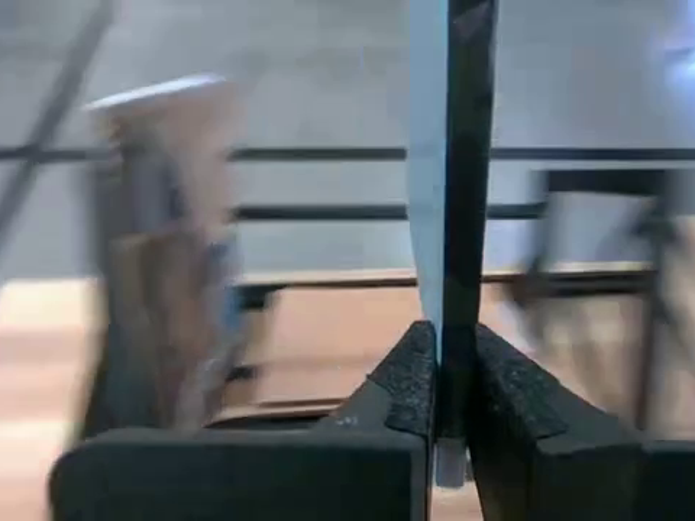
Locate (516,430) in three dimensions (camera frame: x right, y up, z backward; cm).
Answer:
(2.3, -2.3, -6.0)

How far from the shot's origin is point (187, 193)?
262 mm

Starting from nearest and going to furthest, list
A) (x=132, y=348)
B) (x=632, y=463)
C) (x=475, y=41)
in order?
(x=632, y=463), (x=475, y=41), (x=132, y=348)

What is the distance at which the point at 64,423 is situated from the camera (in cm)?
41.3

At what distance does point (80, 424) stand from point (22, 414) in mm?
54

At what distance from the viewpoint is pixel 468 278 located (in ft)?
0.251

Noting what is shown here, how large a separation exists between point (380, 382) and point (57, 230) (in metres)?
1.884

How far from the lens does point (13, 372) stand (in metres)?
0.448

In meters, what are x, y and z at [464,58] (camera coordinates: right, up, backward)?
(0.016, 0.028, -0.064)

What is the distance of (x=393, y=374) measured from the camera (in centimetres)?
7.8

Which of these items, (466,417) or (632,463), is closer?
(632,463)

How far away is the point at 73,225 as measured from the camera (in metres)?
1.692

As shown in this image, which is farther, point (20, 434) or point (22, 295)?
point (22, 295)

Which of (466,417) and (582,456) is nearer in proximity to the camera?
(582,456)

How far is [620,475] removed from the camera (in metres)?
0.034

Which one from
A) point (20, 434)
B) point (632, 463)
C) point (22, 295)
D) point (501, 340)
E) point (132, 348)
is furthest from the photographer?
point (22, 295)

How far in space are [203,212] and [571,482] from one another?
0.857 feet

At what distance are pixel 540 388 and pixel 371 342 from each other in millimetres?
365

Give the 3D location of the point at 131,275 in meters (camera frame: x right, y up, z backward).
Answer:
(-0.104, -0.007, -0.237)

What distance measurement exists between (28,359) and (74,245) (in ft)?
4.415

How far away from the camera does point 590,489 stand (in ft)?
0.126

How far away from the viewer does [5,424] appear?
0.418m

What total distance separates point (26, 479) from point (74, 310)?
0.159m
